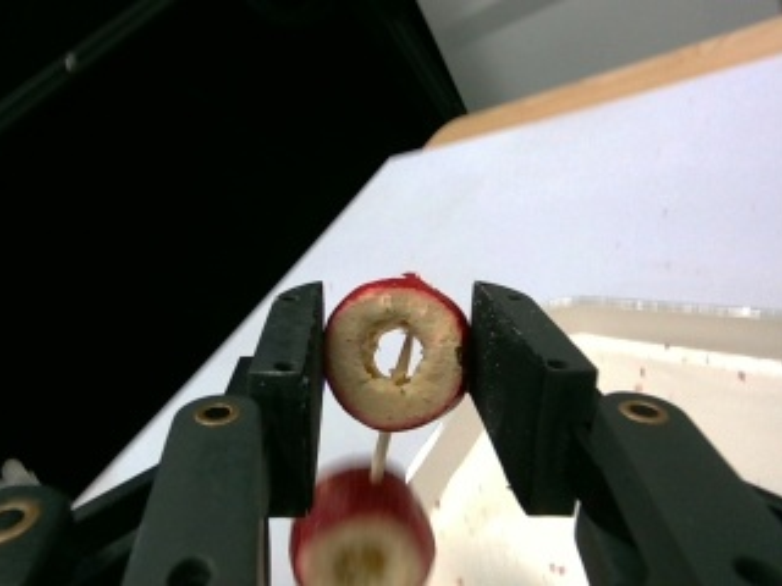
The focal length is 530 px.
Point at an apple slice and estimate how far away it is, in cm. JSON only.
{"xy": [362, 543], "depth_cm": 11.5}
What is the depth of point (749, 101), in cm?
29.4
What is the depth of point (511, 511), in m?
0.203
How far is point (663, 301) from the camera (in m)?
0.234
